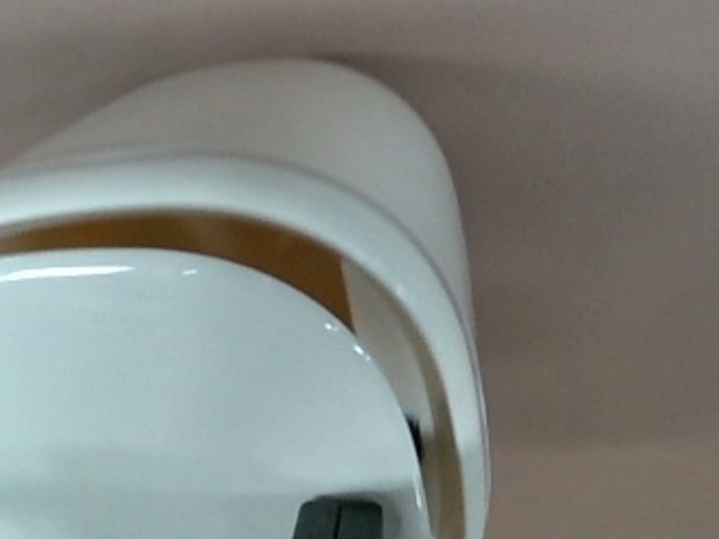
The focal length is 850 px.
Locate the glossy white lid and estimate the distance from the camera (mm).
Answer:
(119, 415), 164 mm

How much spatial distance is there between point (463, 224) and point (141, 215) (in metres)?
0.160

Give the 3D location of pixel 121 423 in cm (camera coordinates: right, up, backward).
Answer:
(-4.5, -2.9, -16.5)

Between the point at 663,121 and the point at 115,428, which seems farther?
the point at 663,121

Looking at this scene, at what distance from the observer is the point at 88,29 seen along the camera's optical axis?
10.89 inches

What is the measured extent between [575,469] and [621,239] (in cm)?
9.9

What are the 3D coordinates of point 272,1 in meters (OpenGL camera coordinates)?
(-0.027, 0.085, -0.267)

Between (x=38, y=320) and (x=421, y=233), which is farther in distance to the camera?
(x=421, y=233)

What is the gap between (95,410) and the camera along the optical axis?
165 millimetres

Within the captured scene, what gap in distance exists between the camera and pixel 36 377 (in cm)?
16.4

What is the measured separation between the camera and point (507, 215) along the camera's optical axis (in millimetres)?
290

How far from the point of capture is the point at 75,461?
17.1 centimetres

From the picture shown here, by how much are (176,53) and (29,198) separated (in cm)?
13.5

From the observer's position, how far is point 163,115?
0.679 ft

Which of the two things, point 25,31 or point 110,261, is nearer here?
point 110,261

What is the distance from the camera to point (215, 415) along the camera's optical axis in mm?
161

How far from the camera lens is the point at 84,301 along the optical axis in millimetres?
154

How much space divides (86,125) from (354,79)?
80mm
